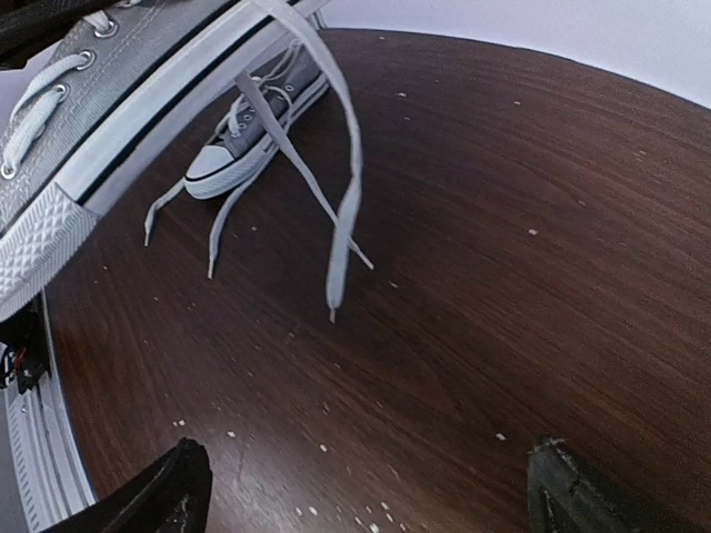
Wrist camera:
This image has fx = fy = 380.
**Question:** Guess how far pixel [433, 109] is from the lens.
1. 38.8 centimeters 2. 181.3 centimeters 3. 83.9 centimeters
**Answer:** 1

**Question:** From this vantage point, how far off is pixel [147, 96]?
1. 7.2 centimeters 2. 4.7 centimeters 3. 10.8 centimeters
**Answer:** 3

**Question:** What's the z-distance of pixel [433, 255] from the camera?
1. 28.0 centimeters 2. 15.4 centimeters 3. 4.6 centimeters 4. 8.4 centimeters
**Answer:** 1

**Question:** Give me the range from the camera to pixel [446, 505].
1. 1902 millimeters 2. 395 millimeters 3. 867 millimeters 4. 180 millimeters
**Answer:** 4

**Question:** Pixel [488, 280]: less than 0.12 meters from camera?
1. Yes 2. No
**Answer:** 2

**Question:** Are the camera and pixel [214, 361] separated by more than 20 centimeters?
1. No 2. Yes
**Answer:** 2

